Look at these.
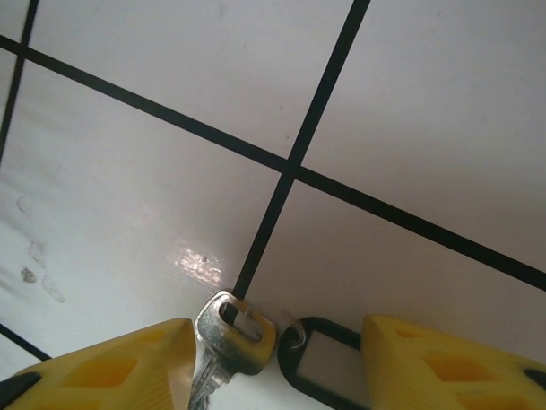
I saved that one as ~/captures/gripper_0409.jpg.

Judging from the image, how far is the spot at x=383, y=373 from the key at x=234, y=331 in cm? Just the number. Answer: 4.5
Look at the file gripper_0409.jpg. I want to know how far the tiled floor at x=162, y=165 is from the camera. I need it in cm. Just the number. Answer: 10.7
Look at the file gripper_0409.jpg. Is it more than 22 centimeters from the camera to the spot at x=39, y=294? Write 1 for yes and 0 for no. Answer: 0
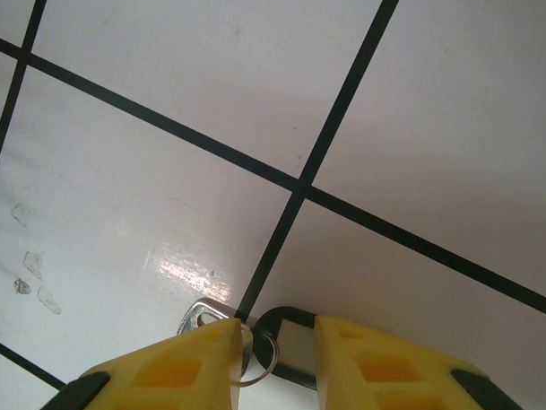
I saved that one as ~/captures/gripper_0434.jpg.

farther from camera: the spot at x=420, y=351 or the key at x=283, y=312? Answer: key at x=283, y=312
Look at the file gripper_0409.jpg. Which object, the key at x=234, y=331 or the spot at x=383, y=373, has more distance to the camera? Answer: key at x=234, y=331
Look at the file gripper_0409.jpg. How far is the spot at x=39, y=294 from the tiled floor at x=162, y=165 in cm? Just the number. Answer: 7.0
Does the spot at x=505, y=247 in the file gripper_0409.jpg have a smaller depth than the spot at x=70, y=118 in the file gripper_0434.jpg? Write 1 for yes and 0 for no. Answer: 1
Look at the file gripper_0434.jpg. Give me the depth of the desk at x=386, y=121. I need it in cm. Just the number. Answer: 9.4
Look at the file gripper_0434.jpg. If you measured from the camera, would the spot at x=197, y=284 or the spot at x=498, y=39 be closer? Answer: spot at x=498, y=39
